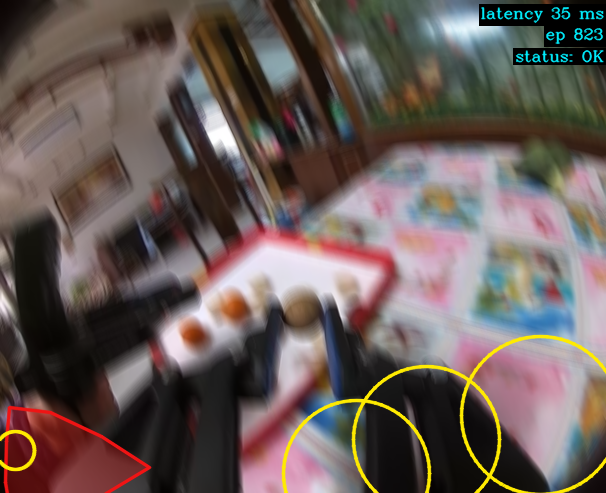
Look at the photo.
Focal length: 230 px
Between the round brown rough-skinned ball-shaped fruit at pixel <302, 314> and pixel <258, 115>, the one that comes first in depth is the round brown rough-skinned ball-shaped fruit at pixel <302, 314>.
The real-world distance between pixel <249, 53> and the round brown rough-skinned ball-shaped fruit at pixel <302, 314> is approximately 246.2 centimetres.
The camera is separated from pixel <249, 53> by 159.3 centimetres.
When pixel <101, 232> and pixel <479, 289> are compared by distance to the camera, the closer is pixel <479, 289>.
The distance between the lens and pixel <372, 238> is 32.0 centimetres.
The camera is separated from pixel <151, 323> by 12.5 centimetres.
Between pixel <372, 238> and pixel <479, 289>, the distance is 17.1 centimetres.
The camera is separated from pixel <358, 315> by 19.1 centimetres.
